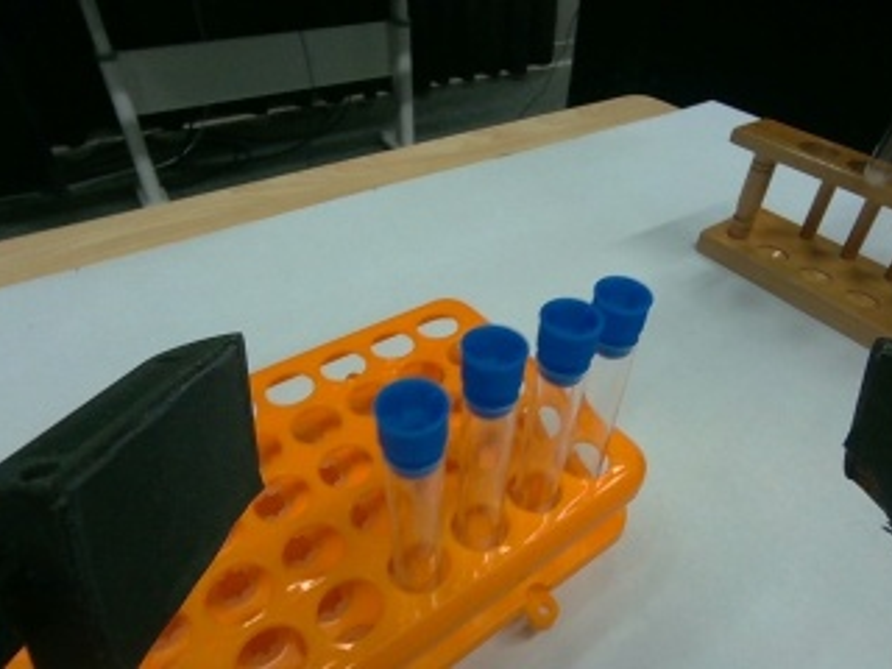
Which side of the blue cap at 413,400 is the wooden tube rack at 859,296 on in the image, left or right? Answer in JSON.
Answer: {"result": "right"}
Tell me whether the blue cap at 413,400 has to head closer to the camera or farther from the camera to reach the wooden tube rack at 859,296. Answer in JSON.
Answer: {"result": "farther"}
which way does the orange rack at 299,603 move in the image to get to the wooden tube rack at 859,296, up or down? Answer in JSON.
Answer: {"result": "up"}
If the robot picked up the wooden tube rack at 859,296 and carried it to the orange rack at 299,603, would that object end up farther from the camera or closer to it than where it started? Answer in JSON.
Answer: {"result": "closer"}
